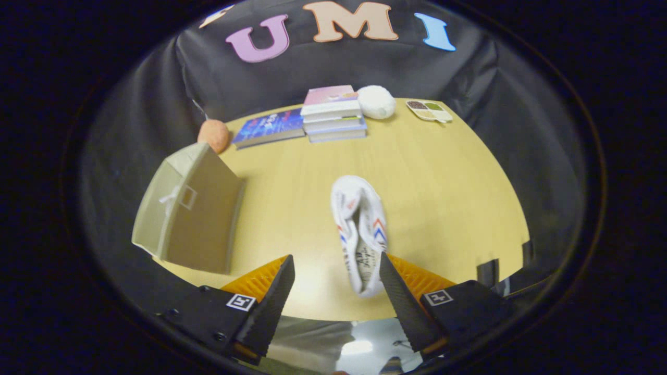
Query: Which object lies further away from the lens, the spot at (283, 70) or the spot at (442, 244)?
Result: the spot at (283, 70)
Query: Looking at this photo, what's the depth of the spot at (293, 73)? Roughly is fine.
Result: 60 cm
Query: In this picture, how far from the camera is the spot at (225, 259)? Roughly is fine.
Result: 29 cm
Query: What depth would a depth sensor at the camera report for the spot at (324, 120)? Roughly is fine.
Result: 43 cm
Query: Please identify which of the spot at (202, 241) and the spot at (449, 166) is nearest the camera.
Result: the spot at (202, 241)
